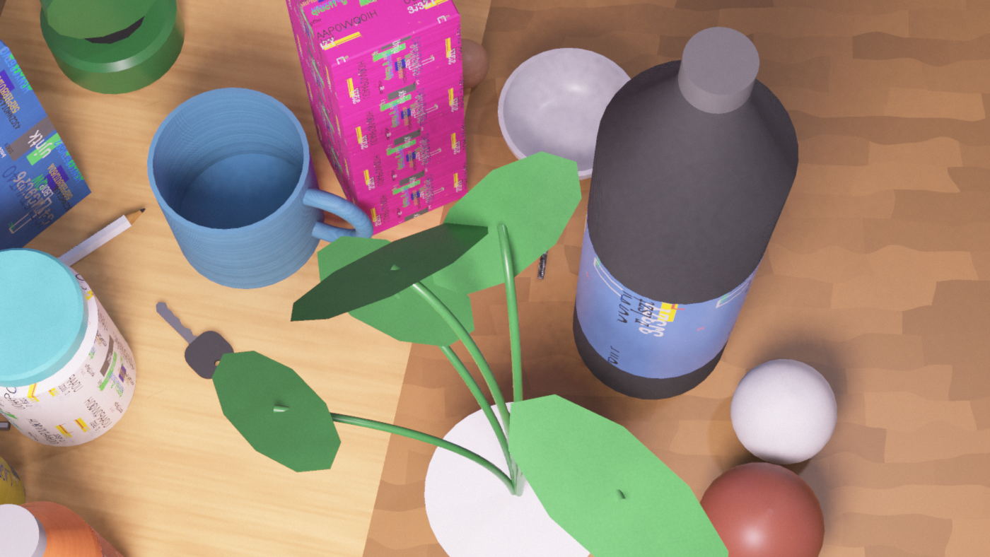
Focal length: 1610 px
### depth of the mug at <240, 184>
I need it in inches. Just the number.
37.1

### Need to know if pixel <76, 303> is further from the camera than pixel <575, 256>. True or false?
false

### For this image, determine the depth of the key at <198, 346>. I need it in inches. Just the number.
35.7

### In this picture, how far from the camera is the ball at <764, 512> in inches? Just the number.
31.8

### Quick one: depth of pixel <63, 58> in inches? Just the number.
37.0

### From where the camera is, is pixel <687, 267> the more distant one compared to pixel <774, 457>? True or false?
false

### how far between the ball at <764, 512> and pixel <76, 303>
I need it in inches. Just the number.
14.1

